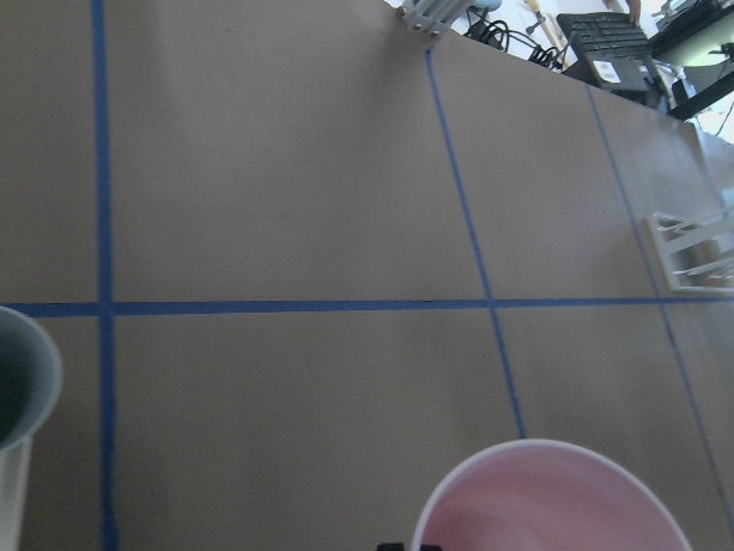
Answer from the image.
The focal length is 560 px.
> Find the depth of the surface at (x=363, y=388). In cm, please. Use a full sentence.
The surface at (x=363, y=388) appears at a camera distance of 48.7 centimetres.
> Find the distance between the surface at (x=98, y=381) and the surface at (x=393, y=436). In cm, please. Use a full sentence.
The segment joining the surface at (x=98, y=381) and the surface at (x=393, y=436) has a length of 24.3 centimetres.
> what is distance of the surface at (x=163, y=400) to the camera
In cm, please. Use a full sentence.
The surface at (x=163, y=400) sits 38.8 centimetres from the camera.
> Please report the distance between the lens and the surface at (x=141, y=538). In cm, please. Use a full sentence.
The distance between the lens and the surface at (x=141, y=538) is 35.1 centimetres.
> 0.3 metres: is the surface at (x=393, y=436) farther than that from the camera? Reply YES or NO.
YES
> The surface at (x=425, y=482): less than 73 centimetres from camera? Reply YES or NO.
YES
